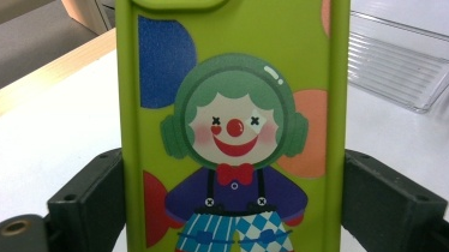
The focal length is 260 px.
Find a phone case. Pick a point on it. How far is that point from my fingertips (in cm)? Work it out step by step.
Where the fingertips would meet: pixel (231, 161), depth ≈ 11.4 cm
Phone case: pixel (232, 64), depth ≈ 7.7 cm
Forward = object depth − fingertip depth = 7.7 − 11.4 = -3.7 cm
Right of the fingertips ≈ -0.3 cm
Down from the fingertips ≈ -3.1 cm
Total distance = √(forward² + right² + down²) = √((-3.7)² + (-0.3)² + (-3.1)²) = 4.8 cm
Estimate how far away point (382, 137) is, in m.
0.24
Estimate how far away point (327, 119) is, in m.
0.08
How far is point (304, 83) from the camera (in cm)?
7.7
